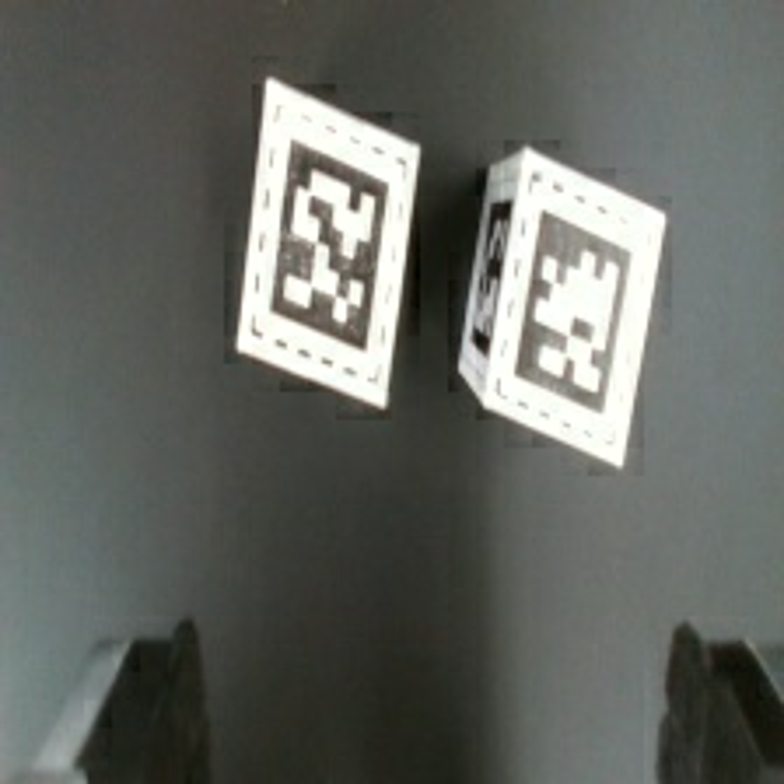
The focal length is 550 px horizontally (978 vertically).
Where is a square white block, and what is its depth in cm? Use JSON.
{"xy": [334, 190], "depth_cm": 10.9}
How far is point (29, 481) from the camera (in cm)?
14.0
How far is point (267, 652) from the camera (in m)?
0.148
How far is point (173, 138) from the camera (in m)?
0.136
